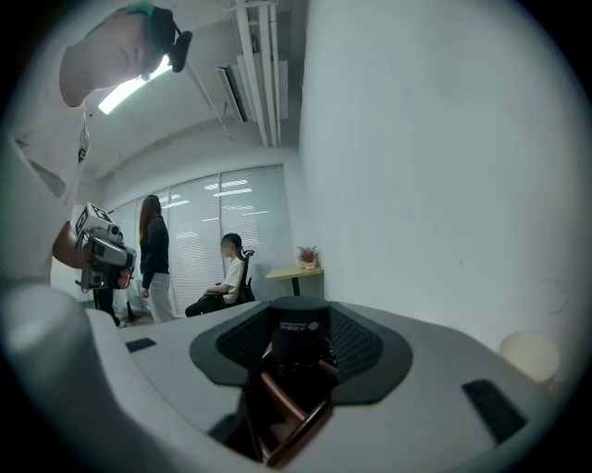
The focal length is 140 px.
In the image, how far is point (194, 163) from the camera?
2108 millimetres

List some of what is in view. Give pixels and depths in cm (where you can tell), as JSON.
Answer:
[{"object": "box", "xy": [282, 421]}, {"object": "black remote control", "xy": [298, 334], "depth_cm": 8.3}]

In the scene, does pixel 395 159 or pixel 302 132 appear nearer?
pixel 395 159

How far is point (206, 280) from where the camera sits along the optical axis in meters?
1.948

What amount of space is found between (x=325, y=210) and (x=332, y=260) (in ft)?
1.329

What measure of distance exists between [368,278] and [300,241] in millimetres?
1512

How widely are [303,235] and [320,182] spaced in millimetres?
1002

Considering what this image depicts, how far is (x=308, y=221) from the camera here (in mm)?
2017

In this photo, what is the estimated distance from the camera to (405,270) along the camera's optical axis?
0.310 m

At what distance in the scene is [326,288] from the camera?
4.683ft

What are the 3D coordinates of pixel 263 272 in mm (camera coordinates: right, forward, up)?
(-520, 1978, -539)

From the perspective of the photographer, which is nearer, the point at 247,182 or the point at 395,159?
the point at 395,159

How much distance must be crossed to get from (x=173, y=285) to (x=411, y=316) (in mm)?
3083

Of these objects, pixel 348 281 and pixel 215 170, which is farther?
pixel 215 170

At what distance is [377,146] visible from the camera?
339 mm

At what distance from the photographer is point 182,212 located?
2.030 m

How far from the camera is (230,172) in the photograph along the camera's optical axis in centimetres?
211.3

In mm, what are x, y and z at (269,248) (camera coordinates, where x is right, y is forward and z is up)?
(-426, 2016, -188)
